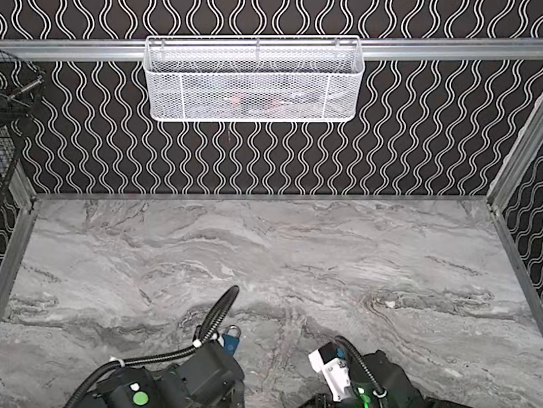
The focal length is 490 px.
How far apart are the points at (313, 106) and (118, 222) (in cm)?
53.8
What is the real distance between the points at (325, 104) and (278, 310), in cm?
41.5
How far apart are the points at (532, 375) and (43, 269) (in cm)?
102.0
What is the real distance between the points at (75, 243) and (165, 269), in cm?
22.4
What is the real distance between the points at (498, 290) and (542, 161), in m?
0.305
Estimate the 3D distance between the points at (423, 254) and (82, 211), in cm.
80.9
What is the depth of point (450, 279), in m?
1.078
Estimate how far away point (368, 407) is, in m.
0.662
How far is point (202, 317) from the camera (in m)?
1.018
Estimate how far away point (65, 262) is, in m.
1.108
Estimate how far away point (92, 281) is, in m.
1.076
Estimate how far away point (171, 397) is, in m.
0.570
